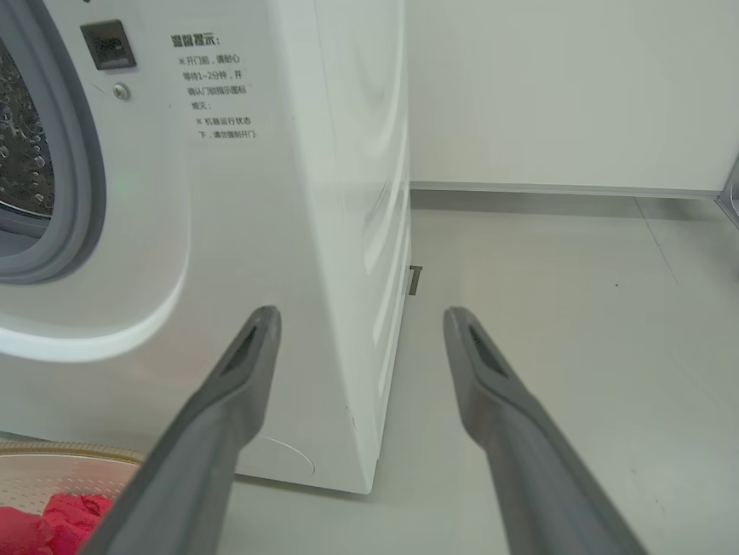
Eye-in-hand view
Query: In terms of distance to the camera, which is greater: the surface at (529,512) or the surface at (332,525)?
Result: The surface at (332,525)
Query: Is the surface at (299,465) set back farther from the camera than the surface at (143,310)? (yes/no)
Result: Yes
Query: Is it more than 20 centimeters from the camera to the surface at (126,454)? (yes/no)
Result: Yes
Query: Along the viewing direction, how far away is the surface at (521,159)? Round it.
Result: 89 centimeters
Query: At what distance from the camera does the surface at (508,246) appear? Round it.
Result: 89 centimeters
